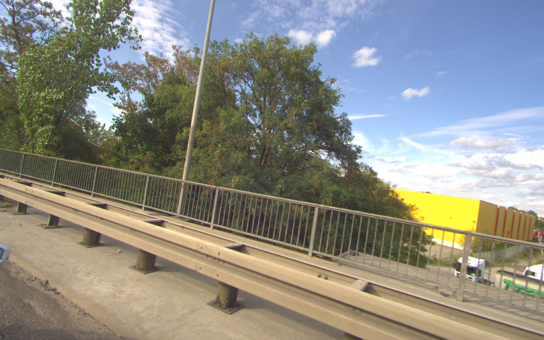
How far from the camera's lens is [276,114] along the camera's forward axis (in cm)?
1126

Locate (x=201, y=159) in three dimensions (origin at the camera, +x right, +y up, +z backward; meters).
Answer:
(-2.07, 0.50, -7.99)

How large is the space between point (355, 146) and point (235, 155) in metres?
9.09

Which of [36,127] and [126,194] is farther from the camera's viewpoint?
[36,127]

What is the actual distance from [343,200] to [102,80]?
11.1m

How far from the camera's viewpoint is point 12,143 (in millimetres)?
14295

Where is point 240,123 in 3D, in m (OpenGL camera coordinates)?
(-1.14, 1.78, -9.59)

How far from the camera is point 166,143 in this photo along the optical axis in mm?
15339

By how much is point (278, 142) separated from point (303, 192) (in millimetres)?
2400

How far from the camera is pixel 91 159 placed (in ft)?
70.3

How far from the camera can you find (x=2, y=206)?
588 centimetres

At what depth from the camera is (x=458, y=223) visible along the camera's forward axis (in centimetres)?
7740

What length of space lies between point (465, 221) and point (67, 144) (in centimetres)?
8880

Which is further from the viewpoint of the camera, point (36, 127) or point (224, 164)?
point (36, 127)

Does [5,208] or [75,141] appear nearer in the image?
[5,208]

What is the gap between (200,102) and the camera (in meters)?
8.63

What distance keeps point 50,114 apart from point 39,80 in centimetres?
163

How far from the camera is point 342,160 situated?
45.7ft

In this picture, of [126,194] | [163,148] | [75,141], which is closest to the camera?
[126,194]

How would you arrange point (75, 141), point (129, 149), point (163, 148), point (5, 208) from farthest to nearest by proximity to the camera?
point (75, 141) → point (163, 148) → point (129, 149) → point (5, 208)

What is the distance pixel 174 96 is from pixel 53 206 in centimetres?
731

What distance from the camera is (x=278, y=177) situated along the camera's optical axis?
946cm

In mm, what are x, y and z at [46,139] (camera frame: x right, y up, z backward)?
(-9755, 1581, -12023)
